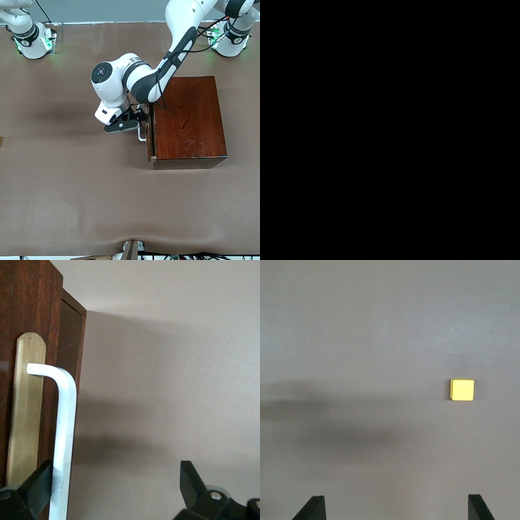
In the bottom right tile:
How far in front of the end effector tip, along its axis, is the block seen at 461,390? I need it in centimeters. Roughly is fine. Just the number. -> 42
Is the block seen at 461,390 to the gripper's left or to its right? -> right
